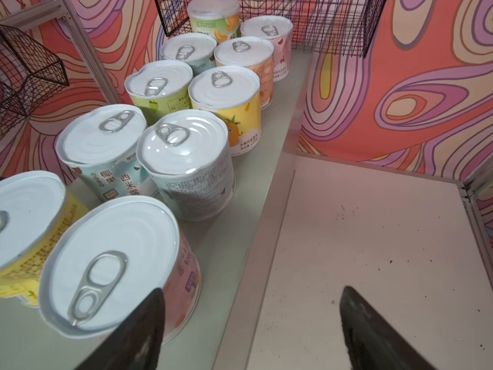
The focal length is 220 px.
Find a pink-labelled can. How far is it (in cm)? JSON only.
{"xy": [271, 28], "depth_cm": 31.9}
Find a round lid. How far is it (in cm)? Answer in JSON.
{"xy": [99, 137], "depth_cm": 19.6}
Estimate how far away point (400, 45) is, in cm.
48.6
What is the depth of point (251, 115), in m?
0.231
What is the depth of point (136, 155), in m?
0.176
